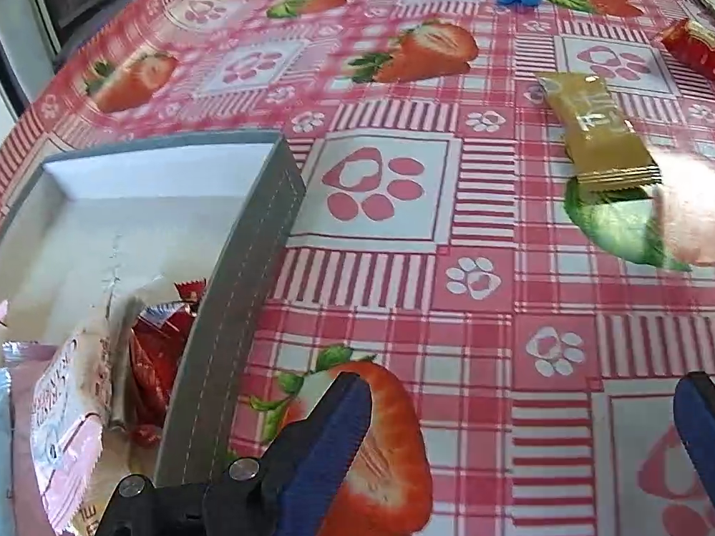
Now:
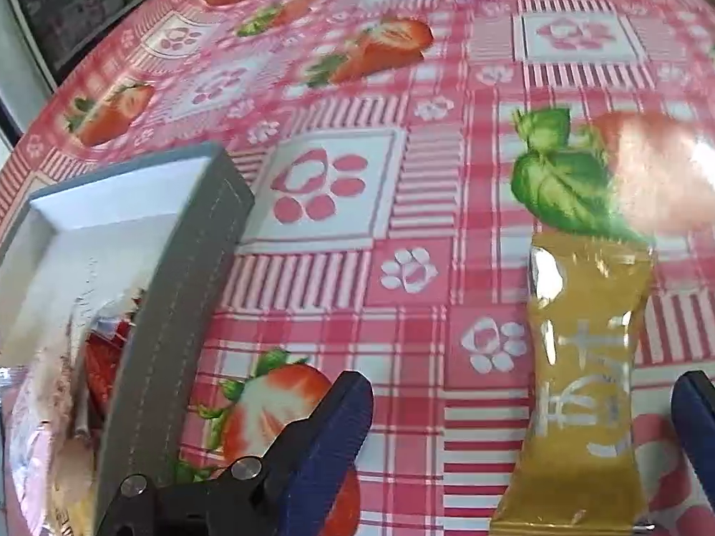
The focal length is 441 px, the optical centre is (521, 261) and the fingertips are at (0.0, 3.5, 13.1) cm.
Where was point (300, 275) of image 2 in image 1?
[362, 273]
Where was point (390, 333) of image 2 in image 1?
[459, 337]
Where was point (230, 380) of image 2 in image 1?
[286, 373]
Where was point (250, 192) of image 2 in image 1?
[303, 184]
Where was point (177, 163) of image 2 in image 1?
[230, 146]
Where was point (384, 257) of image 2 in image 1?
[448, 263]
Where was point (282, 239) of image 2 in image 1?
[339, 235]
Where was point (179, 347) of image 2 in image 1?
[234, 338]
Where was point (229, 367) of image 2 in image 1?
[285, 360]
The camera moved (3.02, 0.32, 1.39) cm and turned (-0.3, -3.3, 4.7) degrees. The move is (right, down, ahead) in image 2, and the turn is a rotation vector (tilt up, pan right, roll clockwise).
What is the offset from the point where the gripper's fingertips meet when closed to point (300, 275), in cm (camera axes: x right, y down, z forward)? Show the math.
Match in image 1: (362, 273)
Lens distortion: too large to triangulate
Depth by eye ≈ 14.4 cm
Right of the camera ≈ -7.9 cm
Down from the camera ≈ 0.5 cm
From the fingertips = (right, down, depth) − fingertips = (-7.9, 0.5, 14.4) − (0.0, 3.5, 13.1) = (-7.9, -3.0, 1.3) cm
Would closing now pinch that exact spot? no
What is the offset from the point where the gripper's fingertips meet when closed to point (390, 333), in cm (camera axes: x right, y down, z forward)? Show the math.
Match in image 1: (459, 337)
Lens distortion: small
With the camera's turn undone = (459, 337) rotated by (0.3, 3.3, -4.7) degrees = (491, 338)
Shift in x = 491 − 390 = 101 px
Pixels from centre = 491 − 521 = -30 px
Depth = (focal length × move right − pixels from centre × move ahead) ÷ shift = (441 × 3.02 − (-30) × 1.39) ÷ 101 = (1331.82 − (-41.7)) ÷ 101 = 1373.52 ÷ 101 = 13.6 cm
Right of the camera ≈ -4.2 cm
Down from the camera ≈ 2.3 cm
From the fingertips = (right, down, depth) − fingertips = (-4.2, 2.3, 13.6) − (0.0, 3.5, 13.1) = (-4.2, -1.2, 0.5) cm
Would closing now pinch that exact spot? maybe
